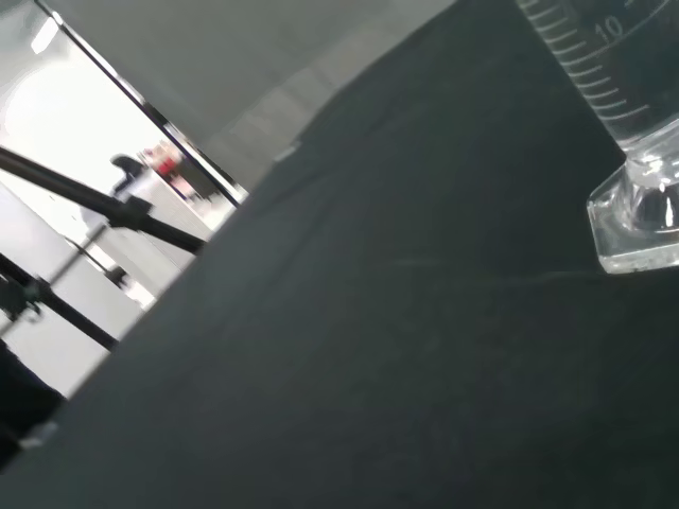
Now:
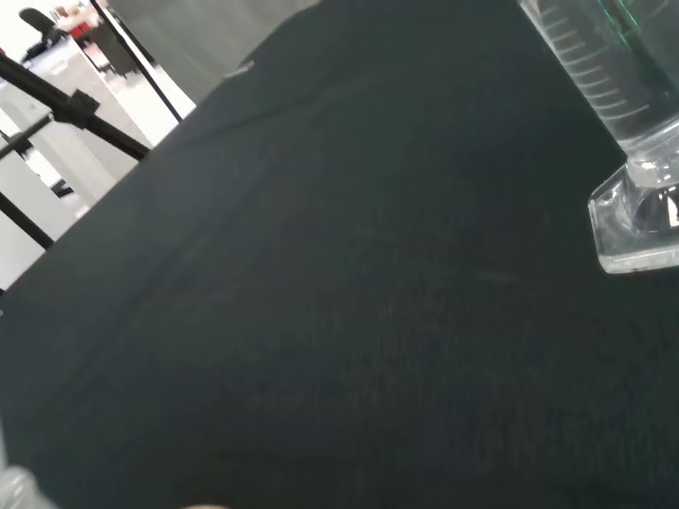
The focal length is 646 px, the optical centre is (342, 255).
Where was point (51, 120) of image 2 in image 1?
[106, 226]
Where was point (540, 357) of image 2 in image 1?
[641, 358]
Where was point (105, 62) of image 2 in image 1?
[190, 190]
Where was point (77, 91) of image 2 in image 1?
[132, 198]
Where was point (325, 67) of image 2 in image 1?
[363, 122]
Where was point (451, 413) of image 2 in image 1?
[525, 455]
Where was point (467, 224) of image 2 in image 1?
[522, 222]
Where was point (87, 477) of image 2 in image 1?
out of view
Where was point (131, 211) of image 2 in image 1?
[182, 301]
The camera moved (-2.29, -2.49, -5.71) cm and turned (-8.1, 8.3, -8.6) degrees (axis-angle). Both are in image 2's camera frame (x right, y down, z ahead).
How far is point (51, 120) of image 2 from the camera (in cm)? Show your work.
Same point in image 1: (106, 226)
Lens distortion: small
Corrected for the turn = (106, 226) rotated by (8.1, -8.3, 8.6) degrees = (2, 82)
Disparity in x = 2 - 51 = -49 px
Pixels from centre = 2 - 342 = -340 px
Depth = (focal length * move right - pixels from centre * move ahead) / disparity = (646 * (-2.29) - (-340) * (-5.71)) / (-49) = (-1479.34 - 1941.4) / (-49) = -3420.74 / (-49) = 69.8 cm
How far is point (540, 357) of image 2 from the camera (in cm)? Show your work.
Same point in image 1: (641, 358)
Lens distortion: small
Corrected for the turn = (641, 358) rotated by (8.1, -8.3, 8.6) degrees = (520, 297)
Disparity in y = 297 - 357 = -60 px
Pixels from centre = 297 - 255 = 42 px
Depth = (focal length * move down - pixels from centre * move ahead) / disparity = (646 * (-2.49) - 42 * (-5.71)) / (-60) = (-1608.54 - (-239.82)) / (-60) = -1368.72 / (-60) = 22.8 cm
